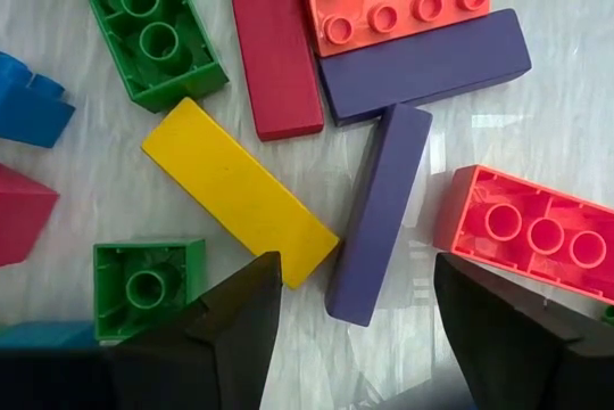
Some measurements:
Would a robot that believes the long purple bar seen at 375,214 is further left than the coral three-stud brick seen at 544,232 in this view be mistaken?
no
If someone said the camera shows the coral three-stud brick seen at 544,232 on the gripper's right, would you agree or disagree?
agree
